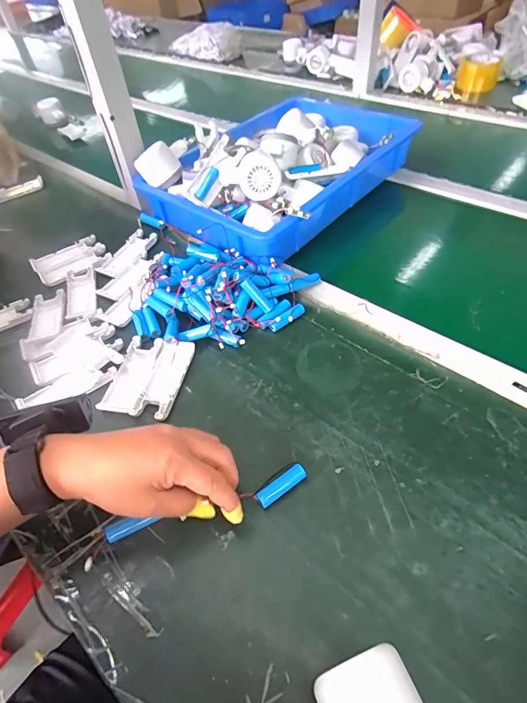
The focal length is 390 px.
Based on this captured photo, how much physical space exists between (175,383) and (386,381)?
0.233 metres

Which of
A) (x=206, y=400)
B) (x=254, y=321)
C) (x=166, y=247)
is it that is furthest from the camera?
(x=166, y=247)

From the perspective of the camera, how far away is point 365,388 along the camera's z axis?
0.427m

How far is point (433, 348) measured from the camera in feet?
1.466

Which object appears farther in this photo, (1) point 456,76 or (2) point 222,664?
(1) point 456,76

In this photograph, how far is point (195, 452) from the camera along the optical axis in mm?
314

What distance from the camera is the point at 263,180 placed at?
0.530 meters

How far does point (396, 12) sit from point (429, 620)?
1.288 meters

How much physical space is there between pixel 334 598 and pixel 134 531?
0.176 m

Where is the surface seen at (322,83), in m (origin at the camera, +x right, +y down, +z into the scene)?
(0.159, -0.722, 1.052)

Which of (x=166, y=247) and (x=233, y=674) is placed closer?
(x=233, y=674)

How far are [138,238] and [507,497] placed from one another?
0.580 meters

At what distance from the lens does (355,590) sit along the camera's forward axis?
306mm

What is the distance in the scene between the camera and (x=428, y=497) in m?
0.346

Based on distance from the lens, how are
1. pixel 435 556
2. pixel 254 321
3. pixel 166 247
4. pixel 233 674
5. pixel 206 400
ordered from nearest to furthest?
pixel 233 674
pixel 435 556
pixel 206 400
pixel 254 321
pixel 166 247

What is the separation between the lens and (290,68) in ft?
3.655

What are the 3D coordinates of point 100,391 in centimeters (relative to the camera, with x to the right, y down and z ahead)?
(-18.9, 4.6, 45.0)

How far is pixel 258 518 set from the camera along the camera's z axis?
346 millimetres

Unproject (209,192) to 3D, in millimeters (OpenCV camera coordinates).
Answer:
(-77, -223, 548)

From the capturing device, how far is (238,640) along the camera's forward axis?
0.950ft

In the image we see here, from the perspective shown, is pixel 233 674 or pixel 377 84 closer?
pixel 233 674

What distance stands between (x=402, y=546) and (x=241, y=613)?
139 mm

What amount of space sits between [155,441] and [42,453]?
3.17 inches
